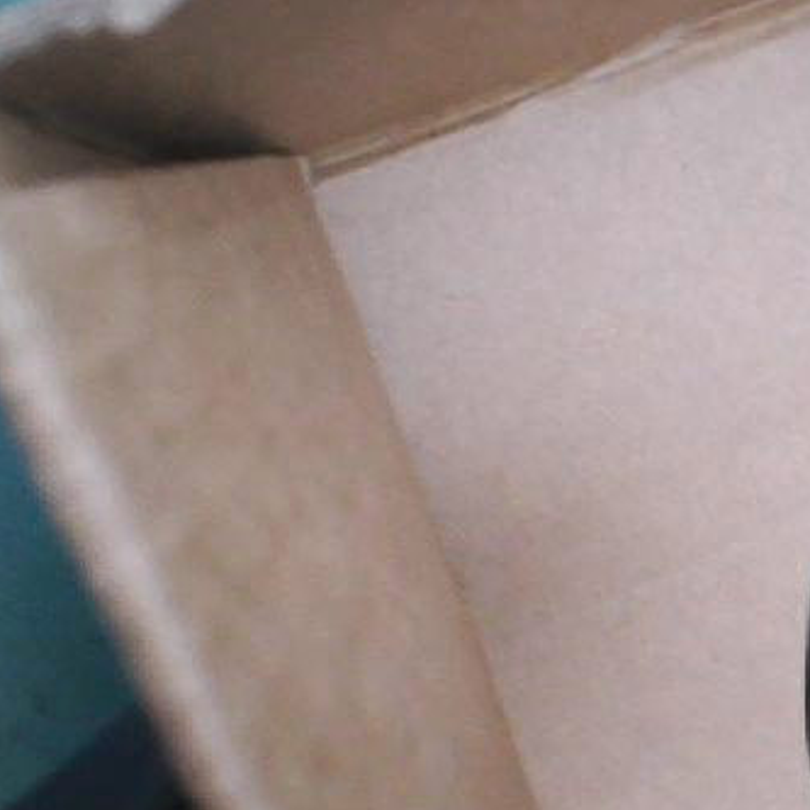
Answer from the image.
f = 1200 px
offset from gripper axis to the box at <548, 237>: Left by 2 millimeters, up by 28 millimeters
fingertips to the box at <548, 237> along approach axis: 57 millimeters
